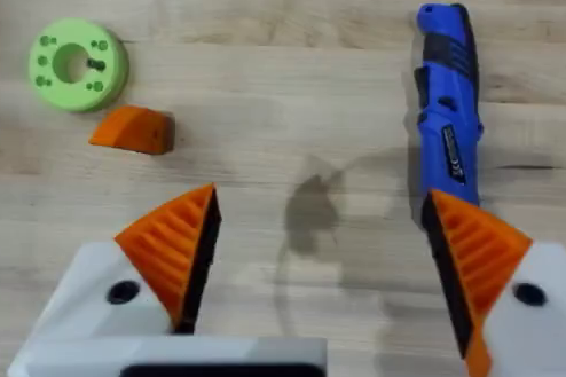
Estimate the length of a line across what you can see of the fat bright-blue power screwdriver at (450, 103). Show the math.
Physical size ≈ 4.7 cm
Edges: (420, 105), (477, 103)
Size in the image = √((477 - 420)² + (105 - 103)²) = 57 px
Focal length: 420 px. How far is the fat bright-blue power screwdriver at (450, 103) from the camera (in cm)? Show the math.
Depth = focal length × physical size / size in the image = 420 × 4.7 / 57 = 34.6 cm
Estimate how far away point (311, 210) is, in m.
0.40
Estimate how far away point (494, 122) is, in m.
0.39
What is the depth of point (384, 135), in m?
0.39
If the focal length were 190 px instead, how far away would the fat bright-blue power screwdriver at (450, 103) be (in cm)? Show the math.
Depth = focal length × physical size / size in the image = 190 × 4.7 / 57 = 15.7 cm
